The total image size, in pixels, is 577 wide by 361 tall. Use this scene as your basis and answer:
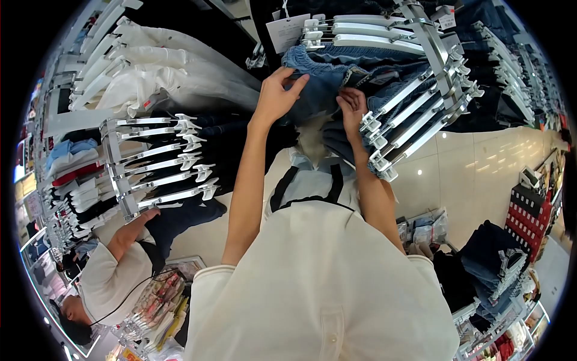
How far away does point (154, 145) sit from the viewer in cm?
36.4

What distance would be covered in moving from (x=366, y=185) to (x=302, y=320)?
1.078 feet

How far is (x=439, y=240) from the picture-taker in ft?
4.68

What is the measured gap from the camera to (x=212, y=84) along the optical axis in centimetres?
33.6

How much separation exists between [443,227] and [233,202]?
1832mm

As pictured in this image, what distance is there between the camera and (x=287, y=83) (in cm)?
35.0

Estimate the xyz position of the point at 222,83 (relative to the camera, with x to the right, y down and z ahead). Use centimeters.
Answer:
(-19.6, -28.4, 39.1)

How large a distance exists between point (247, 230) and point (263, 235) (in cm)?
3.5

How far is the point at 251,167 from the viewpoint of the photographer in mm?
345

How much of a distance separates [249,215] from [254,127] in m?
0.17

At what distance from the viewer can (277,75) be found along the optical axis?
297 millimetres

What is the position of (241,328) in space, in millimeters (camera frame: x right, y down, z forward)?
(-69, 167, 172)

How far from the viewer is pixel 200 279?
0.872 feet

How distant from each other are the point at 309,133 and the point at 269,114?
102.8 cm

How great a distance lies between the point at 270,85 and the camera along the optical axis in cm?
30.1

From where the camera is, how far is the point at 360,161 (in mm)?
423

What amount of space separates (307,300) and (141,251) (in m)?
0.88

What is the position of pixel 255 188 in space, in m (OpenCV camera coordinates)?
(-0.083, -0.008, 0.356)
